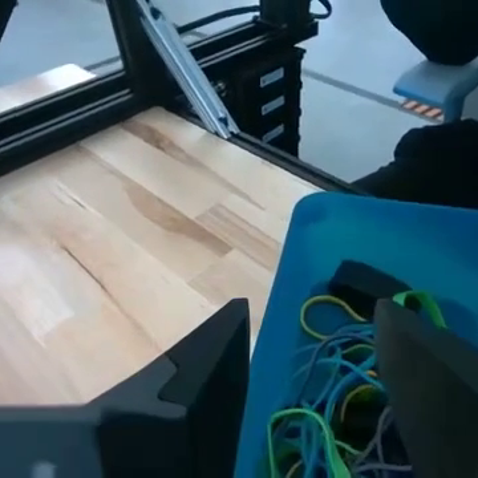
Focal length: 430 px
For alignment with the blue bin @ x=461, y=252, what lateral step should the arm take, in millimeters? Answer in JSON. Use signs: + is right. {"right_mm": 98}
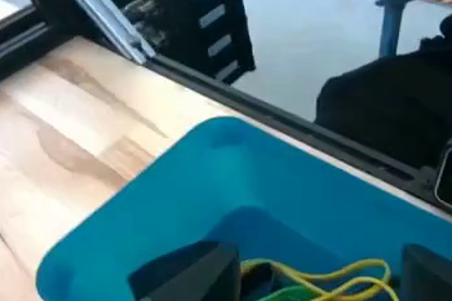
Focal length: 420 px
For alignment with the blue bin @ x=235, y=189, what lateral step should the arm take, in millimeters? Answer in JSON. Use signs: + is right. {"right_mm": -41}
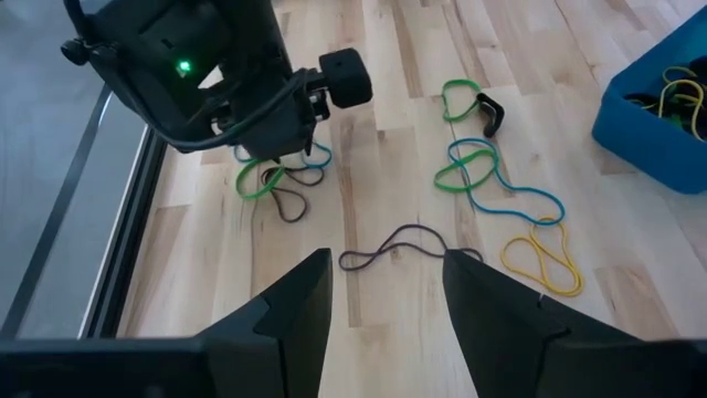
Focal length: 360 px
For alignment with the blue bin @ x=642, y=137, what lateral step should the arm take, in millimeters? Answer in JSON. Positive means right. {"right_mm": 252}
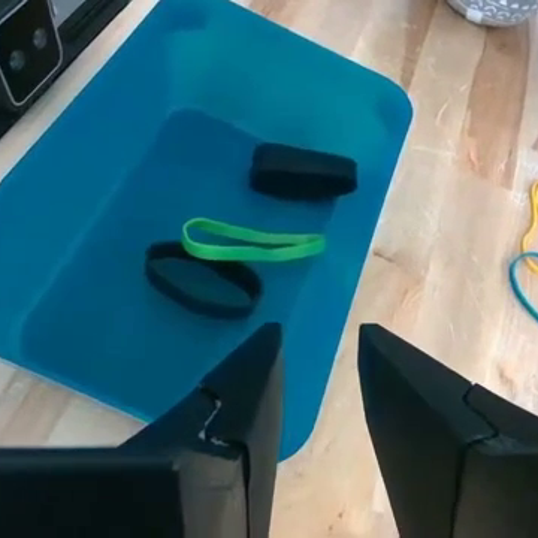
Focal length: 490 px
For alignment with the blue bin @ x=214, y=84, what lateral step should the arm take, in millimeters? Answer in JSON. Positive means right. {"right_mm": -50}
